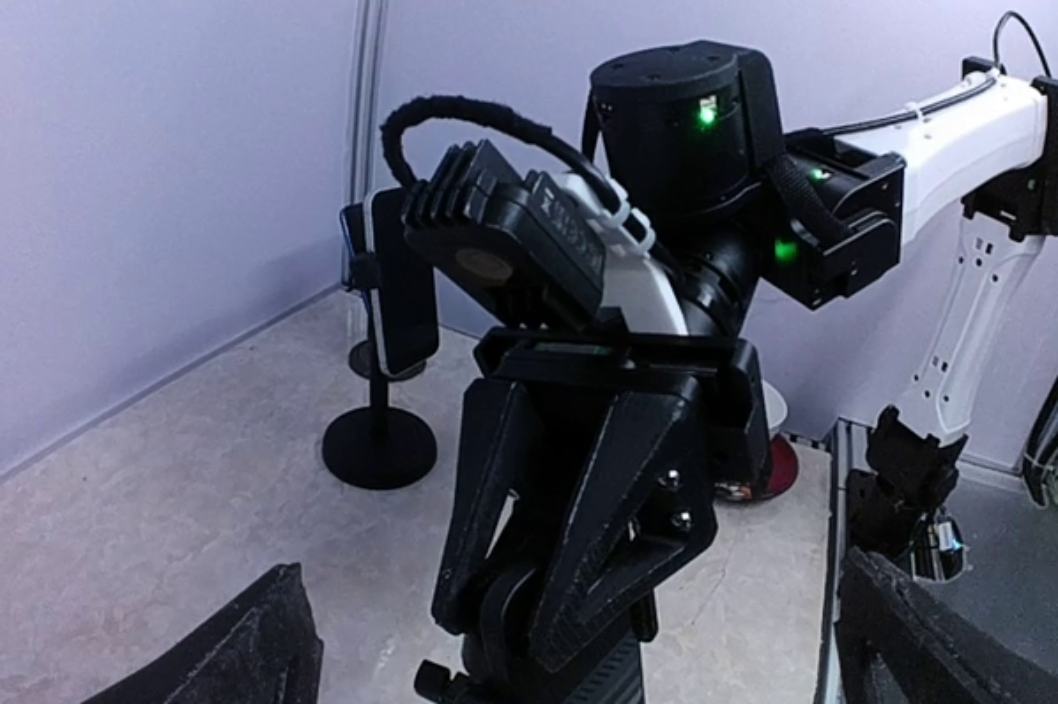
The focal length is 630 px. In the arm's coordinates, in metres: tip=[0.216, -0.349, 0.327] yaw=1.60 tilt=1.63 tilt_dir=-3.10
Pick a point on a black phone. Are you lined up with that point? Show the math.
Black phone: pixel (402, 301)
Spot straight below the gripper: below the picture
Error right in the picture ≈ -0.113 m
Error up in the picture ≈ 0.371 m
Picture right, in the arm's axes = (cos(yaw), sin(yaw)) = (cos(1.60), sin(1.60)) = (-0.029, 1.000)
Picture up, in the arm's axes = (-sin(yaw), cos(yaw)) = (-1.000, -0.029)
Move = error right * picture right + error up * picture up = -0.113 * (-0.029, 1.000) + 0.371 * (-1.000, -0.029) = (-0.368, -0.124) m
Target = tip + move = (0.216, -0.349) + (-0.368, -0.124) = (-0.152, -0.473) m
Length of the move = sqrt((-0.368)^2 + (-0.124)^2) = 0.388 m
Lined up (within 0.02 m)? 0.388 >= 0.02, so no
